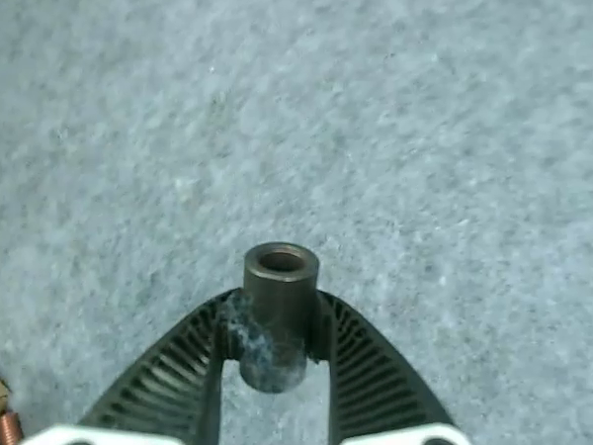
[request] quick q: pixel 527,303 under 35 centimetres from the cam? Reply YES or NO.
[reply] YES
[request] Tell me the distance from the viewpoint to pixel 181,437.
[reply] 7.8 centimetres
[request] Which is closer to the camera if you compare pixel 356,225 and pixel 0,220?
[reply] Pixel 356,225
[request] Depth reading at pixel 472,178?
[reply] 15.3 centimetres
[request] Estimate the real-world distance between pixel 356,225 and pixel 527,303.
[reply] 6.3 centimetres
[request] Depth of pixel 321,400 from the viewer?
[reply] 17.0 centimetres
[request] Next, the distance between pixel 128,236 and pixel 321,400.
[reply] 10.4 centimetres
